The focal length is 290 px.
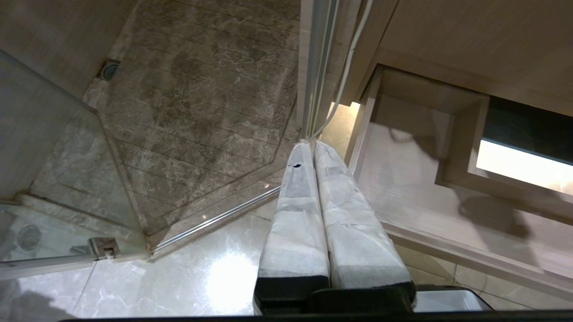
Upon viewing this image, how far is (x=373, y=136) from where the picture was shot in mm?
768

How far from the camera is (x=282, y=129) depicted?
3.320ft

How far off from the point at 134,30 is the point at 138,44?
0.071 m

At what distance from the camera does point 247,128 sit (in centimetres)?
100.9

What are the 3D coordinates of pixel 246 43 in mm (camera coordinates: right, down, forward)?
(-145, -450, 1091)

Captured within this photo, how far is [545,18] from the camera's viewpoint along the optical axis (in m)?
0.429

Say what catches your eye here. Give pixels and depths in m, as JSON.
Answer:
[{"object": "drawer", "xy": [403, 178], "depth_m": 0.749}]

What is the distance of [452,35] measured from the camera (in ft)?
1.659

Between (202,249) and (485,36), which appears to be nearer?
(485,36)

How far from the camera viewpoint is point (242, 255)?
0.922m

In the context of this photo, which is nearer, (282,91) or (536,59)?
(536,59)

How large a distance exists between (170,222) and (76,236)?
1.055 ft

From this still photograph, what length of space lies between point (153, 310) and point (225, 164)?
48.4cm

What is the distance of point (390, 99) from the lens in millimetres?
793

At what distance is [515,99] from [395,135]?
0.852 feet

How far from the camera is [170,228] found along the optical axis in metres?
0.911

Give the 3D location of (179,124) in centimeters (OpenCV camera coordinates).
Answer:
(-36.6, -13.3, 100.9)
